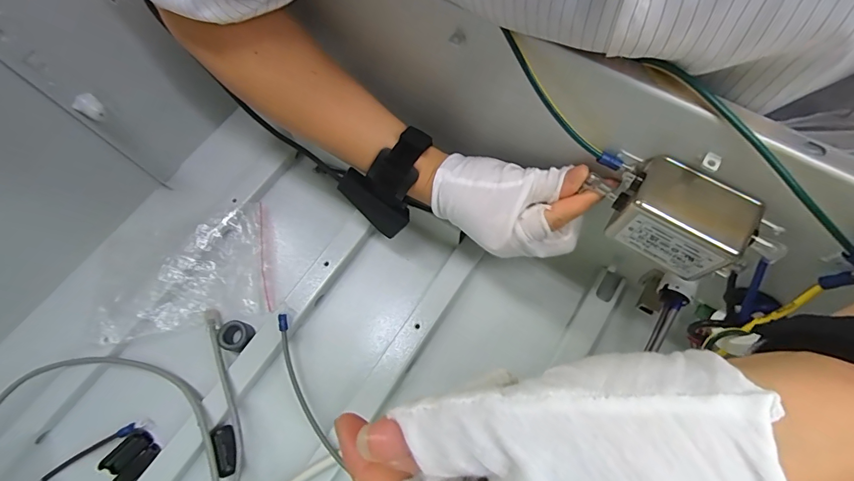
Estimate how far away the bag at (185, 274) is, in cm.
40.7
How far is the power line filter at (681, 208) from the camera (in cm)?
24.6
